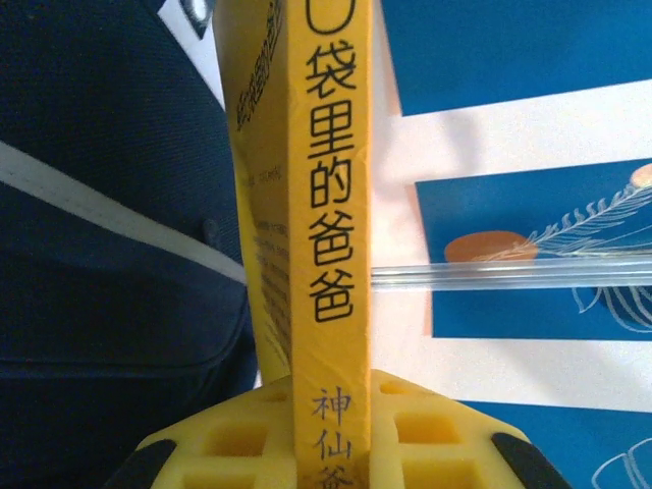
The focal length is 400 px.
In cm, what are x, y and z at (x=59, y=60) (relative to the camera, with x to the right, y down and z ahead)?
(-8.8, -6.1, 13.1)

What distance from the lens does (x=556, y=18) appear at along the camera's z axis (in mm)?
376

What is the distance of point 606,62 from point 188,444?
1.680 ft

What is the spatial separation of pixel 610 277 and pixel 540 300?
122mm

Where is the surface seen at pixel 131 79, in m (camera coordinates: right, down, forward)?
(-0.079, -0.067, 0.162)

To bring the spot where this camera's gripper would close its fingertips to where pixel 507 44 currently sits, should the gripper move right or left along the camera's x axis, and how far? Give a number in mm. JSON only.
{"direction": "right", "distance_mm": 182}

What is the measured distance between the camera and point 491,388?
2.258ft

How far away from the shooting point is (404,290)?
2.718 ft

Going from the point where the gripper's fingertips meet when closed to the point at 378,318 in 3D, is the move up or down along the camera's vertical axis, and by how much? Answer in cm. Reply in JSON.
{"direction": "down", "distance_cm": 11.6}

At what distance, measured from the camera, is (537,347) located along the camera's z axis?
2.306 feet

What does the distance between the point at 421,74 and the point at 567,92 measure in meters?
0.164

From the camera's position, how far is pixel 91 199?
141 mm

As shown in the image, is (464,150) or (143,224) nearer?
(143,224)

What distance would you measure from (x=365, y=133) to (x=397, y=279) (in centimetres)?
79.0

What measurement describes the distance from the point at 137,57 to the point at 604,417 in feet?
2.543

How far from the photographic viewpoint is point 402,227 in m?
0.699

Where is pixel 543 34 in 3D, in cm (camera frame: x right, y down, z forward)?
(21.3, -20.6, 39.0)

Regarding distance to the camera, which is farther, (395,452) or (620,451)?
(620,451)

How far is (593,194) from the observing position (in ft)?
1.883

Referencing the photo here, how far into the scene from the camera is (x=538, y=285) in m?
0.753

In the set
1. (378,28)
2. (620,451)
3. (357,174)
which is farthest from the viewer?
(620,451)

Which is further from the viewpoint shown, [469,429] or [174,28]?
[174,28]

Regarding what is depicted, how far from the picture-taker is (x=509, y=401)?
670 millimetres

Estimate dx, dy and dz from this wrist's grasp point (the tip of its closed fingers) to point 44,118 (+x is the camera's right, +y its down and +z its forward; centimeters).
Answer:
(-9.1, -7.5, 3.2)

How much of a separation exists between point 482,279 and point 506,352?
14.3 cm

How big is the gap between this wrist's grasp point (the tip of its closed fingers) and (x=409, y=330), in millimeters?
719

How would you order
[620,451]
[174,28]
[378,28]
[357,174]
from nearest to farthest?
[357,174], [174,28], [378,28], [620,451]
